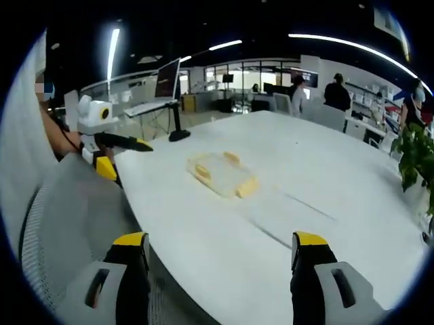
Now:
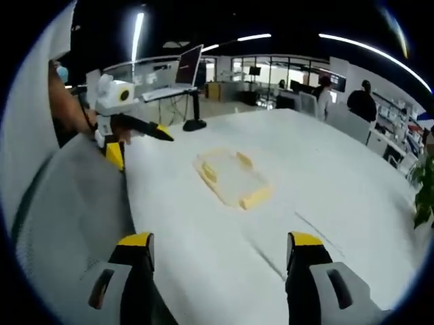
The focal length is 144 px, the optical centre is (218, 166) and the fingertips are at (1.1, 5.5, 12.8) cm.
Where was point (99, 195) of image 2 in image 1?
[97, 205]
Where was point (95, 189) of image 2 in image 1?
[93, 201]
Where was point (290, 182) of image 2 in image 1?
[276, 171]
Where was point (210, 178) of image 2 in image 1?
[205, 176]
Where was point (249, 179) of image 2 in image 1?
[240, 172]
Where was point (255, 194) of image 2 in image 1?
[248, 184]
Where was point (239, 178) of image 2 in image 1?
[230, 173]
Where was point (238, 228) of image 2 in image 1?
[238, 213]
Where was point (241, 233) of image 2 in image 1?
[241, 217]
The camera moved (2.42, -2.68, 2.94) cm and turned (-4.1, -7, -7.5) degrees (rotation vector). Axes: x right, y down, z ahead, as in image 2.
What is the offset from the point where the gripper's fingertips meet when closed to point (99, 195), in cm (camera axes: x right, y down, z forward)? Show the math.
In image 1: (97, 205)
Lens distortion: too large to triangulate
Estimated depth ≈ 20.3 cm
Right of the camera ≈ -23.0 cm
Down from the camera ≈ 5.7 cm
Offset = (right, down, depth) - fingertips = (-23.0, 5.7, 20.3) - (1.1, 5.5, 12.8) = (-24.1, 0.2, 7.5) cm
Between the fingers? no
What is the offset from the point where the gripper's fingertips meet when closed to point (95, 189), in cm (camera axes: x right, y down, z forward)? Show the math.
In image 1: (93, 201)
Lens distortion: too large to triangulate
Estimated depth ≈ 20.0 cm
Right of the camera ≈ -23.7 cm
Down from the camera ≈ 4.6 cm
Offset = (right, down, depth) - fingertips = (-23.7, 4.6, 20.0) - (1.1, 5.5, 12.8) = (-24.8, -0.9, 7.2) cm
Between the fingers? no
